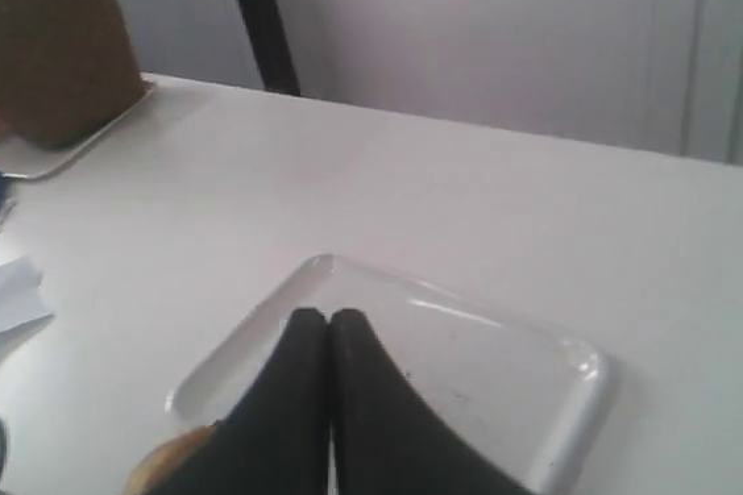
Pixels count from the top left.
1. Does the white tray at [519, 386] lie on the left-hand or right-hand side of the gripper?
Right
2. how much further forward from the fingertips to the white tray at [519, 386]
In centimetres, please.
About 25.0cm
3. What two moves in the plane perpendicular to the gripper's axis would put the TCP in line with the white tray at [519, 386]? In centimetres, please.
Right: 13.3cm; down: 19.9cm
